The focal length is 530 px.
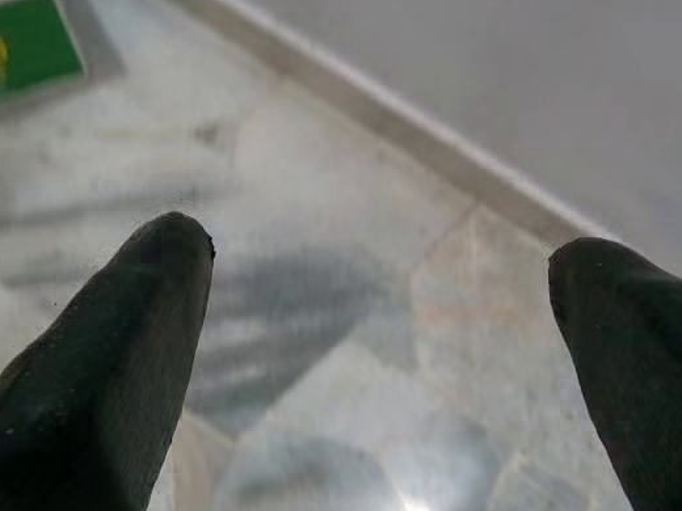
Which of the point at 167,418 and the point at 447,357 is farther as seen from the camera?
the point at 447,357

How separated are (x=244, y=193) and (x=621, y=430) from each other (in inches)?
30.11

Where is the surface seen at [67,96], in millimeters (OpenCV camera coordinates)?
(-429, -251, 840)

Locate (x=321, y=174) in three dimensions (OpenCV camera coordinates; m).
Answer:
(-0.028, -0.125, 0.826)

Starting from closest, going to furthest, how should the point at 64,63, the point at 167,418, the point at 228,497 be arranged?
the point at 167,418 < the point at 228,497 < the point at 64,63

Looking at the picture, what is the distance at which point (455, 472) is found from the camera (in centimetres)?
72.6

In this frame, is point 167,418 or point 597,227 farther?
point 597,227

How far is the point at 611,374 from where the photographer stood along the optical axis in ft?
0.259

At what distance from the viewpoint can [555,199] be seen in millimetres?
755

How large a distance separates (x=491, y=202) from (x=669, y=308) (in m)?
0.785

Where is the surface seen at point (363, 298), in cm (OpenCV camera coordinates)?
(3.4, 6.1, 78.0)

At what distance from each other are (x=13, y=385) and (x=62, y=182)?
85.6 centimetres

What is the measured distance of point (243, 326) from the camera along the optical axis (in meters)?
0.752

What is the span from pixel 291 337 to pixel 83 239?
0.344 meters

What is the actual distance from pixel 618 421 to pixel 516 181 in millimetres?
729

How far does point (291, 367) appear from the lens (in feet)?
2.434

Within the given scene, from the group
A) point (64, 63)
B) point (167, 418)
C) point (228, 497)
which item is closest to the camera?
point (167, 418)

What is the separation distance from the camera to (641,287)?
0.074m

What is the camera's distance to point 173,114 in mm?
836

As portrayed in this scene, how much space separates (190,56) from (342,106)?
26.2 centimetres

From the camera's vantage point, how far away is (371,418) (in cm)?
73.4

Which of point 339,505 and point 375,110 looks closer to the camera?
point 339,505

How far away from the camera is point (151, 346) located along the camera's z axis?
0.232ft
